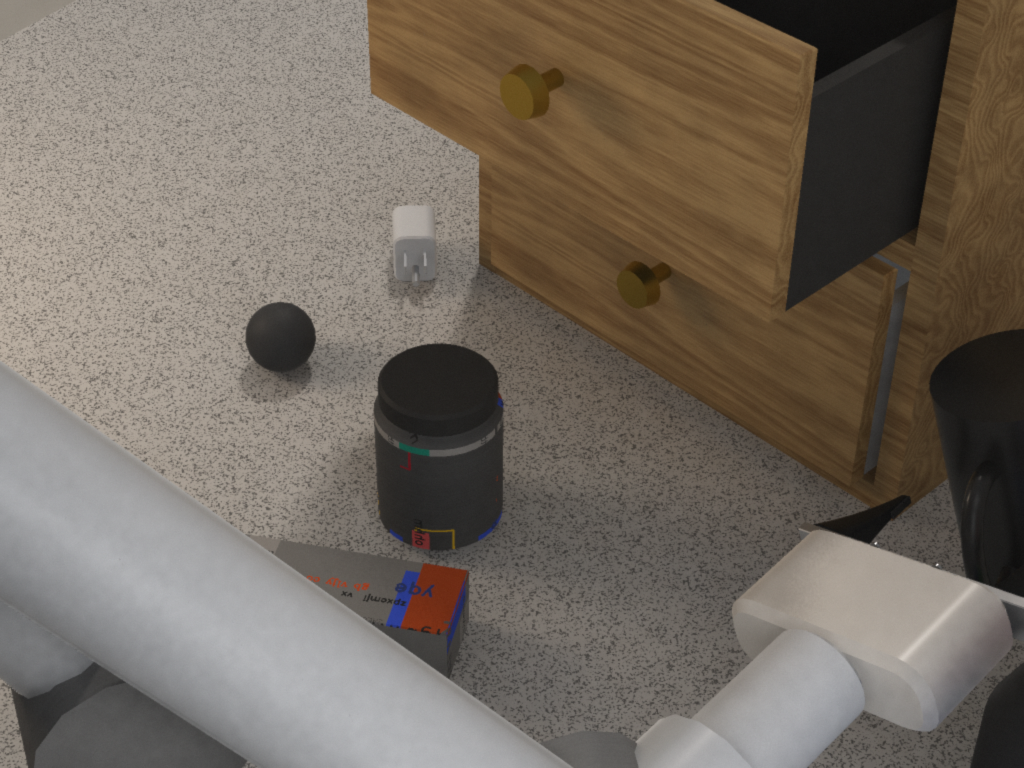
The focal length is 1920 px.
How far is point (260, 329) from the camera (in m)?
1.149
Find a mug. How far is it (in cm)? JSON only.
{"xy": [984, 449], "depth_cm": 86.4}
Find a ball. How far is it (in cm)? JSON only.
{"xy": [280, 337], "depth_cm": 114.6}
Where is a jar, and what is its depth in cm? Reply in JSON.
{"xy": [439, 446], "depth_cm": 100.1}
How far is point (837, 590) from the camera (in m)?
0.841
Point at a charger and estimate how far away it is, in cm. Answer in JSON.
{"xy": [414, 243], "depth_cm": 122.9}
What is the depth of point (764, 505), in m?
1.086
